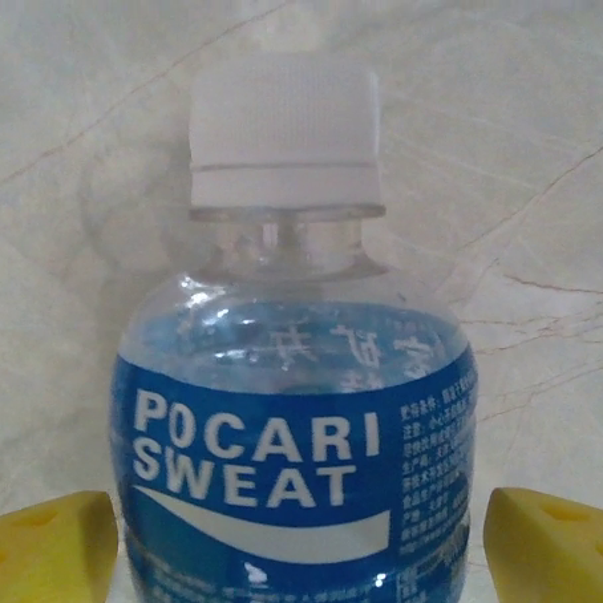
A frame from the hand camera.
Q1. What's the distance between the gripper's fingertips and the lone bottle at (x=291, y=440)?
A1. Around 0.030 meters to the lone bottle at (x=291, y=440).

